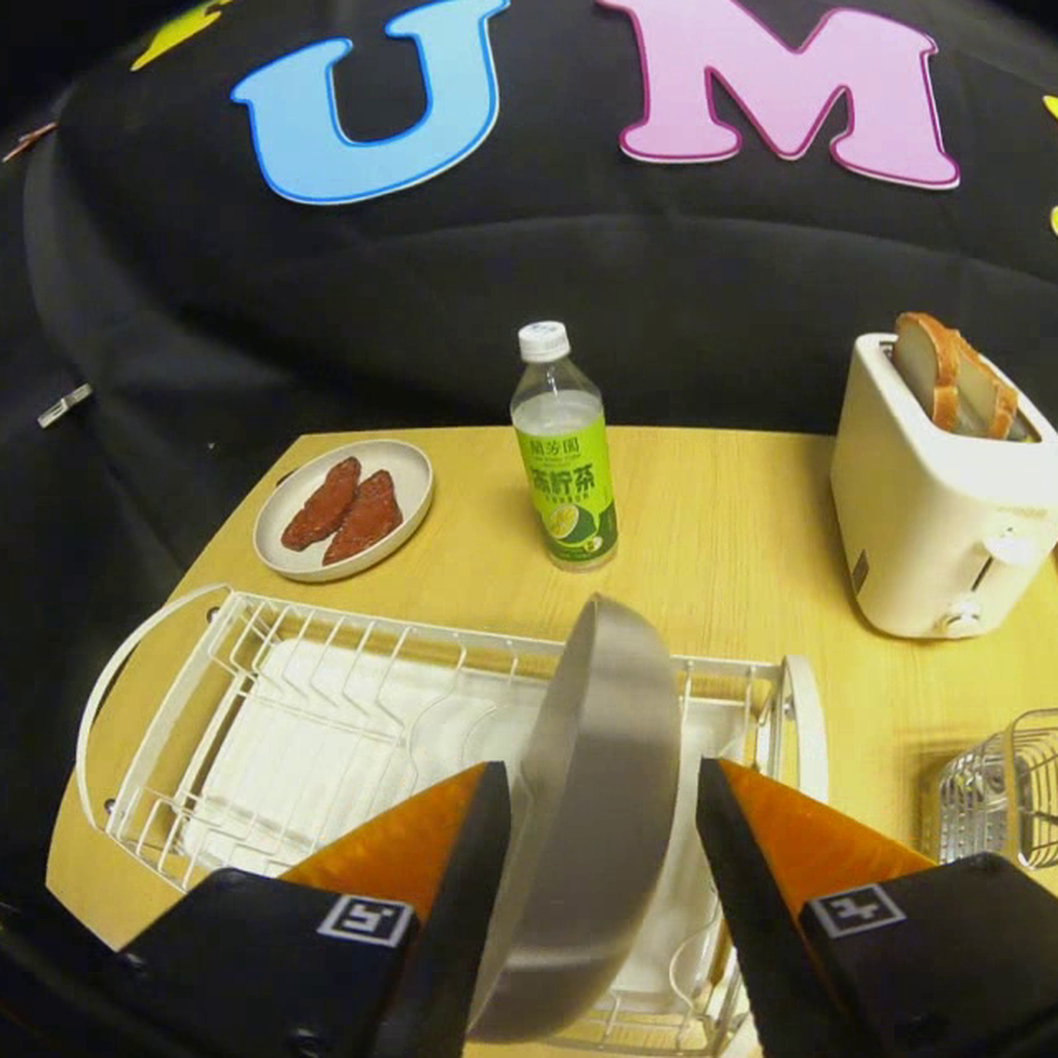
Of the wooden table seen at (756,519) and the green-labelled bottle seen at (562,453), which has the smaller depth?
The green-labelled bottle.
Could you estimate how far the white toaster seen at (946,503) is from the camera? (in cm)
25.3 cm.
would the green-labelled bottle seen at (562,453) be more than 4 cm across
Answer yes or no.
Yes.
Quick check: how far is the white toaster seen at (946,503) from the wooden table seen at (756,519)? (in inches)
8.5 in.
